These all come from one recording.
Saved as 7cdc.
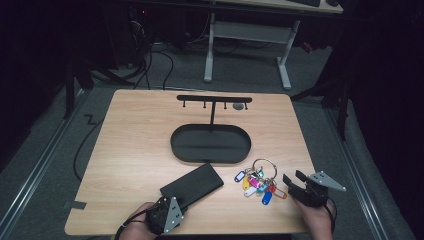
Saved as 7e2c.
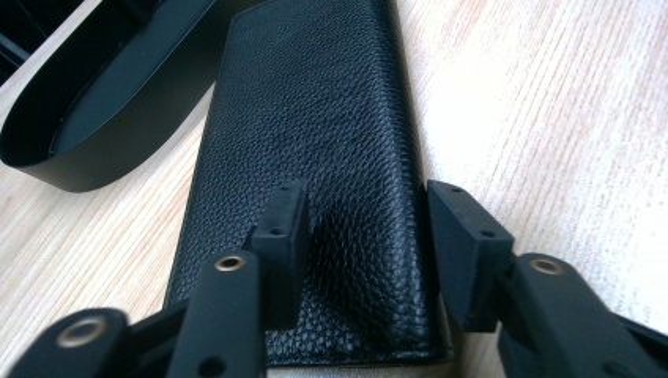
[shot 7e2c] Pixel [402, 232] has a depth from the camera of 8.7 cm.
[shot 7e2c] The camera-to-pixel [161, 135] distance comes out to 19.9 cm.
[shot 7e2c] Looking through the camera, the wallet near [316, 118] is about 12.4 cm away.
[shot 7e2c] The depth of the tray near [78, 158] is 18.3 cm.
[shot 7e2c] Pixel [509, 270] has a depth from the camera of 6.8 cm.
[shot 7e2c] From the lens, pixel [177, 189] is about 17.7 cm away.
